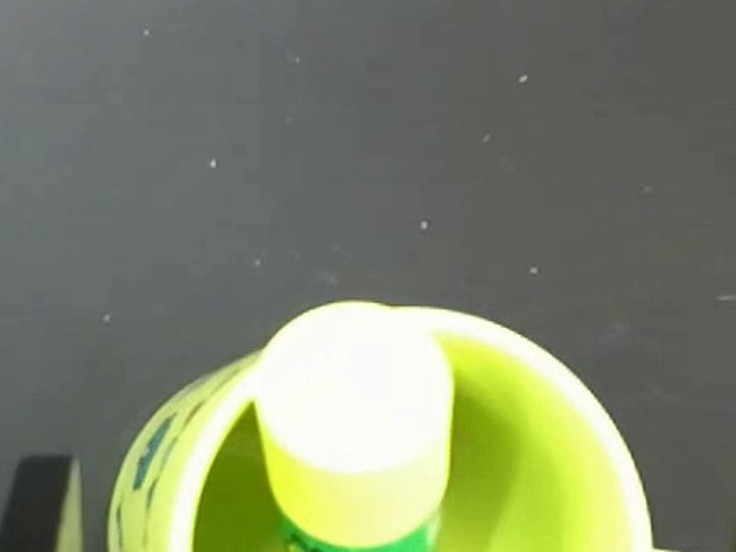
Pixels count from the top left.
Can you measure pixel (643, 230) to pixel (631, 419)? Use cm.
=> Around 5.1cm, point to point.
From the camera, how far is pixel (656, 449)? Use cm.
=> Roughly 33.9cm from the viewpoint.
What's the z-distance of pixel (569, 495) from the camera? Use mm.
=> Approximately 223mm.
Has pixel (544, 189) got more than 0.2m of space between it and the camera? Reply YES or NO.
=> YES
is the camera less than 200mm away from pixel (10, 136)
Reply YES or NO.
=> NO
